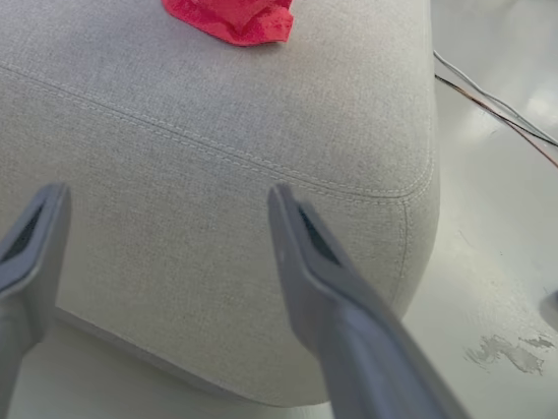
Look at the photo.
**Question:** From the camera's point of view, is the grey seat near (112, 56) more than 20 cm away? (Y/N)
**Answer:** Y

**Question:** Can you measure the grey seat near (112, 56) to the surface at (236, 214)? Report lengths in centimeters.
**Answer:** 14.5 cm

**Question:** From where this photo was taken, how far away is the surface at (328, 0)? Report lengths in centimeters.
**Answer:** 48.7 cm

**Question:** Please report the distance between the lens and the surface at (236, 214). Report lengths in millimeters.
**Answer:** 337 mm

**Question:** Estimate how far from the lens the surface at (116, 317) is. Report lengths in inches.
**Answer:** 16.2 in

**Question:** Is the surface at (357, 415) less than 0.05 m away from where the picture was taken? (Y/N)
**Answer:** N

